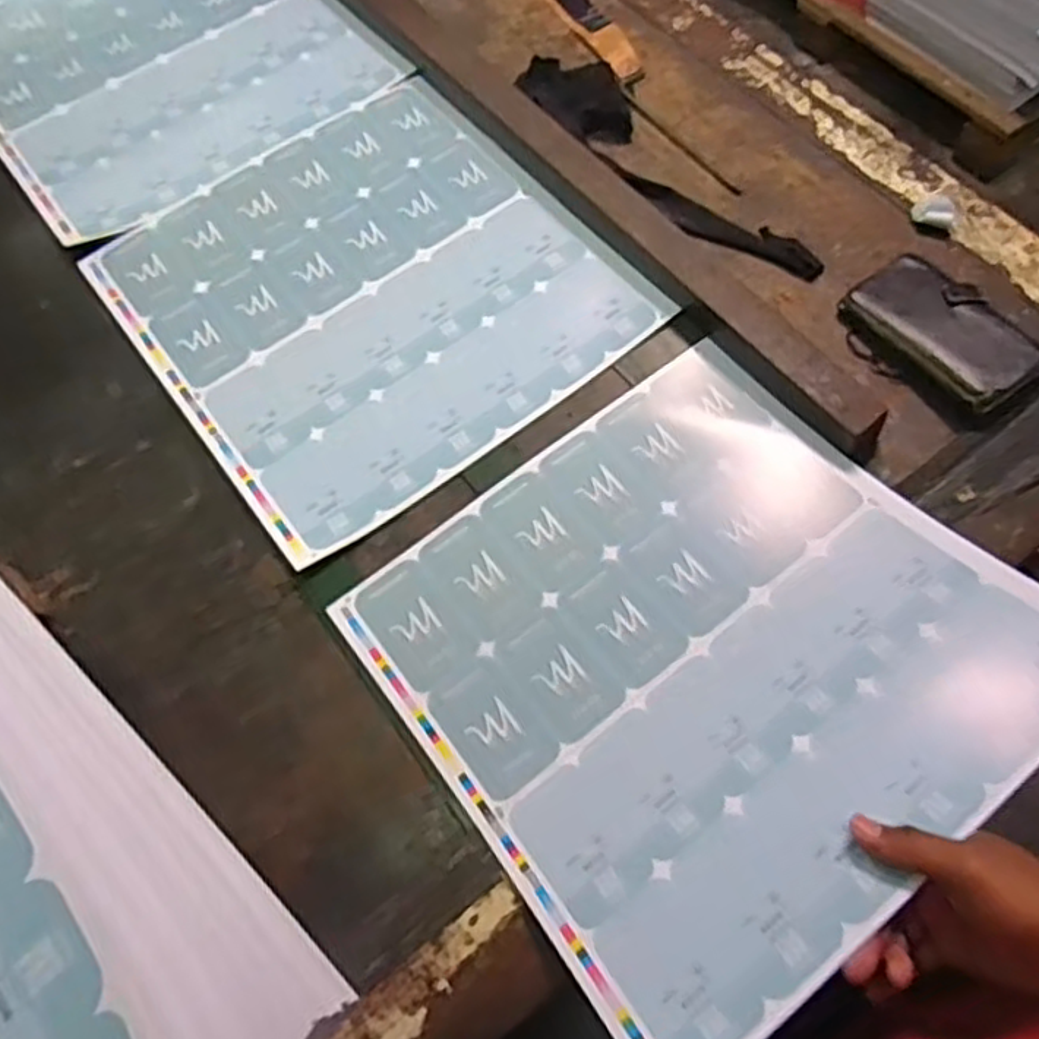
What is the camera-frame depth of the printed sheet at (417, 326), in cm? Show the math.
Edges: (187, 421), (534, 179)
Physical size parallel to the image plane ≈ 36.0 cm
Size in the image = √((534 − 187)² + (421 − 179)²) = 423 px
Focal length ≈ 880 px
Depth = focal length × physical size ÷ size in the image = 880 × 36.0 ÷ 423 = 74.9 cm
